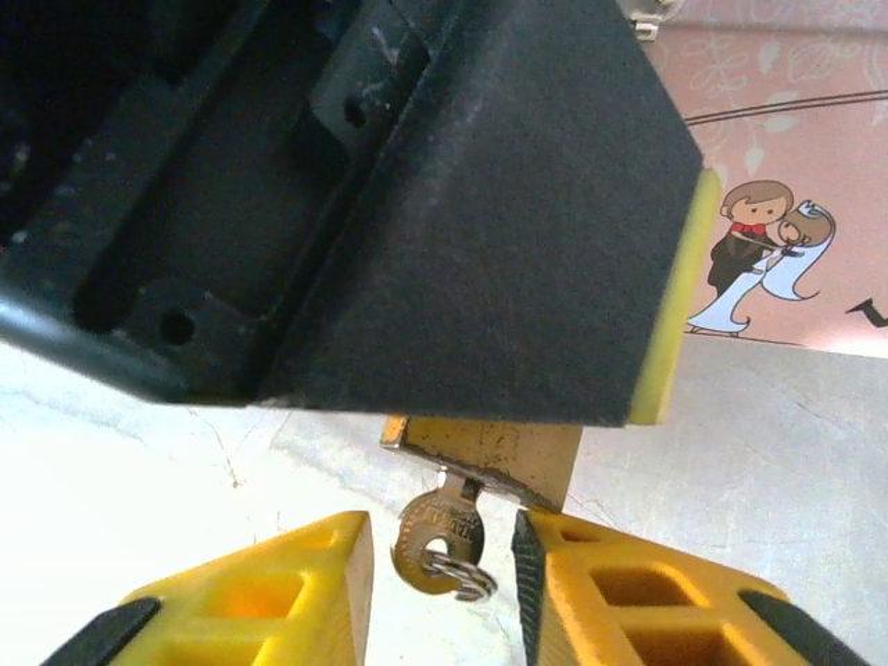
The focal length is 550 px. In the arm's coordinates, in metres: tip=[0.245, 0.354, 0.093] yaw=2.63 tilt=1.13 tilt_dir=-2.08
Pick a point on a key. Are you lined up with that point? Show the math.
Key: at (441, 514)
Going straight down, the gripper lands at: (446, 540)
Offset right in the image ≈ -0.001 m
Offset up in the image ≈ -0.003 m
Image right, in the arm's axes = (cos(yaw), sin(yaw)) = (cos(2.63), sin(2.63)) = (-0.872, 0.490)
Image up, in the arm's axes = (-sin(yaw), cos(yaw)) = (-0.490, -0.872)
Move = offset right × image right + offset up × image up = -0.001 × (-0.872, 0.490) + (-0.003) × (-0.490, -0.872) = (0.002, 0.002) m
Goal = tip + move = (0.245, 0.354) + (0.002, 0.002) = (0.247, 0.356) m
Distance to move = √(0.002² + 0.002²) = 0.003 m
Lined up (within 0.02 m)? 0.003 < 0.02, so yes
